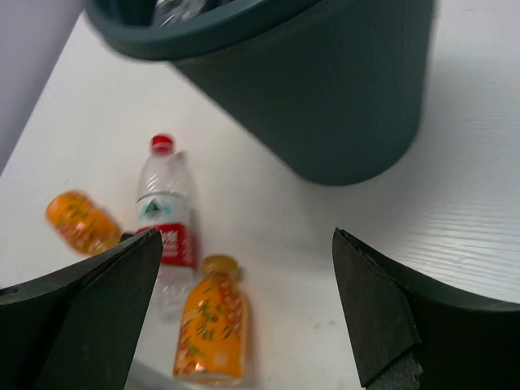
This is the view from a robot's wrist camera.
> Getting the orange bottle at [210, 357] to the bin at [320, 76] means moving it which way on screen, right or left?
right
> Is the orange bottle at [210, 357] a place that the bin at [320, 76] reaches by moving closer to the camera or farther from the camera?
farther
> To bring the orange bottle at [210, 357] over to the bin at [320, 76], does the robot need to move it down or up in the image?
up
